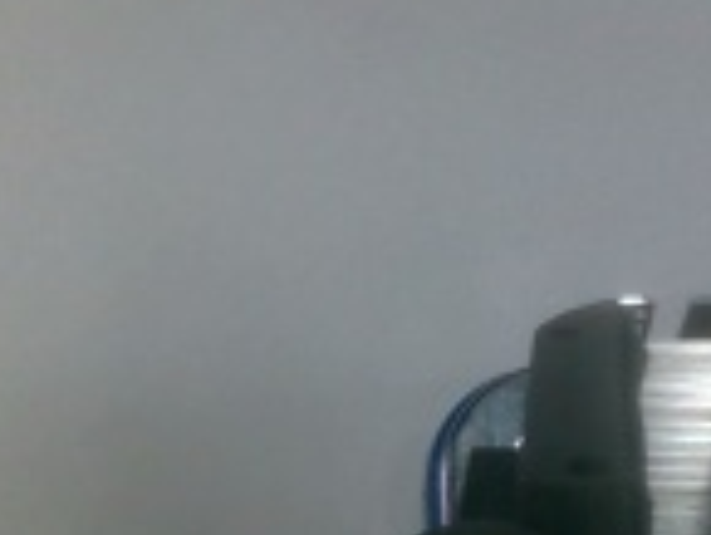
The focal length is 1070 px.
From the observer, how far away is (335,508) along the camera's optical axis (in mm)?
146

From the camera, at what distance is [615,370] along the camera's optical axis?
0.287 ft

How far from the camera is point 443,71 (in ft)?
0.589

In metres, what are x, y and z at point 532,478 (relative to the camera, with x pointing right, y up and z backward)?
(0.012, -0.015, -0.074)

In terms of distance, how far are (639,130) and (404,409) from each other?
0.196ft

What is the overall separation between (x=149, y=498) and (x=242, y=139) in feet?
0.193

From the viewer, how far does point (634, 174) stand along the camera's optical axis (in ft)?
0.538

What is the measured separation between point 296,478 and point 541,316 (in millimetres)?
41

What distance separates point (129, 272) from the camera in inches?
6.66

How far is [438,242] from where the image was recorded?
16.3 cm

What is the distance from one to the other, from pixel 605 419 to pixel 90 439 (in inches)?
3.73

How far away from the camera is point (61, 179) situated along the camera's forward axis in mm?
179

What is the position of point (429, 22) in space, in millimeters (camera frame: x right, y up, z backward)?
(13, 42, -185)

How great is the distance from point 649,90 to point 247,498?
0.090 metres

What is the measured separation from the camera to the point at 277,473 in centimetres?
14.9

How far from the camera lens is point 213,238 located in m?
0.170

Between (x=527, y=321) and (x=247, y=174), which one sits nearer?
(x=527, y=321)

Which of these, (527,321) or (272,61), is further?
(272,61)

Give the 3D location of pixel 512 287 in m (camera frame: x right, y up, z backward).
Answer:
(0.024, -0.003, -0.158)

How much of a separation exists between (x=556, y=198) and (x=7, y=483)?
0.285 feet
